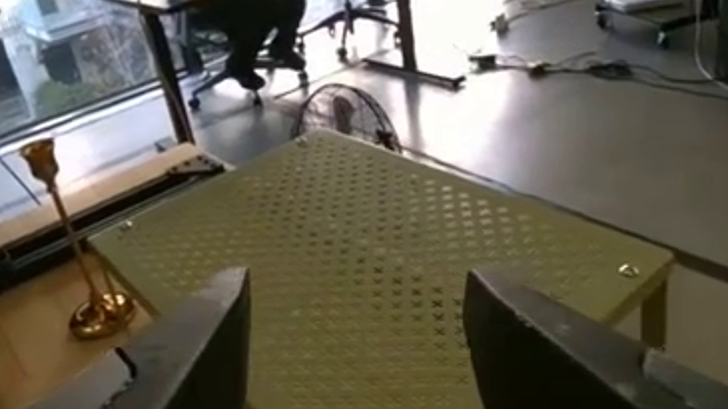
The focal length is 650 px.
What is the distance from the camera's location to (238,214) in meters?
0.477

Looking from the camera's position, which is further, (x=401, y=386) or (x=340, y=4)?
(x=340, y=4)

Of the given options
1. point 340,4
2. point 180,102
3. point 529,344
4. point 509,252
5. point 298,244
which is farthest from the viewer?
point 340,4

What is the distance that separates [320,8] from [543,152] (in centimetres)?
194.9

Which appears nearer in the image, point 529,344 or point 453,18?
point 529,344

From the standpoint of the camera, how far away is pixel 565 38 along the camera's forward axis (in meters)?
3.727

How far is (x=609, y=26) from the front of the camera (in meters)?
3.791

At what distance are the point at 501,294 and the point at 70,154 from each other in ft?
11.482

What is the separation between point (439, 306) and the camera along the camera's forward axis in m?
0.360

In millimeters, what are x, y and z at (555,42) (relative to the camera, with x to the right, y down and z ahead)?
(1066, -909, 3689)

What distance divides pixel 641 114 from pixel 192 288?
2.779 meters

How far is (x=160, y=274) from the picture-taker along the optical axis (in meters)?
0.421

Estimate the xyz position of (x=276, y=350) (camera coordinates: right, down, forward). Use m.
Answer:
(-0.047, 0.077, 0.345)

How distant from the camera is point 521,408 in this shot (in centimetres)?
8.8

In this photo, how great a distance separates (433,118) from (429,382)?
283.3 centimetres

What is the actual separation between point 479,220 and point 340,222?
0.093 metres

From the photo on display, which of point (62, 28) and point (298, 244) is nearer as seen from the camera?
point (298, 244)

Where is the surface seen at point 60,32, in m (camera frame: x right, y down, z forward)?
(-1.682, -0.952, 3.412)

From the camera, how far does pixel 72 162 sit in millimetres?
3126

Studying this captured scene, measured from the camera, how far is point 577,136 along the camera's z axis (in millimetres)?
2728

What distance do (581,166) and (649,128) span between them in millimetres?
425

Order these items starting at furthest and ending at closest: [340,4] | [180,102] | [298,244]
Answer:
[340,4] → [180,102] → [298,244]

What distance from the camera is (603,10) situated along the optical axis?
381.6 centimetres
